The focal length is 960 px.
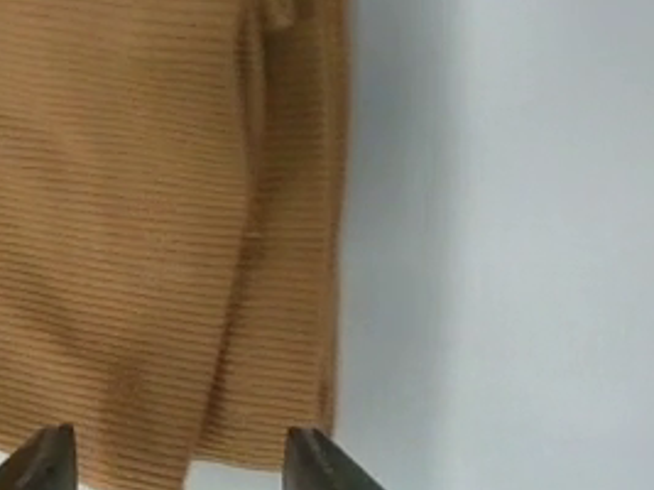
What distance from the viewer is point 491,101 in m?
0.175

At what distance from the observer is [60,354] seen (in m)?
0.169

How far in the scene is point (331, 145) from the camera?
0.171 meters

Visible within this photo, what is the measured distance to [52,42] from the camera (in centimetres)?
16.4

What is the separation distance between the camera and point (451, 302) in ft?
0.602

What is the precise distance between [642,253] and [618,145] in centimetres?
1.9

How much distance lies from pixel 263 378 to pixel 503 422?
4.8cm

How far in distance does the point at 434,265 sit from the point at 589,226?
27mm

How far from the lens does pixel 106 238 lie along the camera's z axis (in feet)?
0.549

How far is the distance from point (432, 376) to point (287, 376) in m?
0.031

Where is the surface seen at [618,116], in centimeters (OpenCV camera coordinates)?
(4.8, -2.1, 17.3)

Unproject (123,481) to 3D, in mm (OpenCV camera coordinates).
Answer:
(-37, 43, 170)

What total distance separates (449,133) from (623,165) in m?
0.029

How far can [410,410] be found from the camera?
18.9 centimetres

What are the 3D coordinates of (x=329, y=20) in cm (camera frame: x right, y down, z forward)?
(0.0, -3.7, 16.9)

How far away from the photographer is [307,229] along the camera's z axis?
0.170 m

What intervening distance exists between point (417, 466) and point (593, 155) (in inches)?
2.61

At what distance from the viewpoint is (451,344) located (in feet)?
0.607
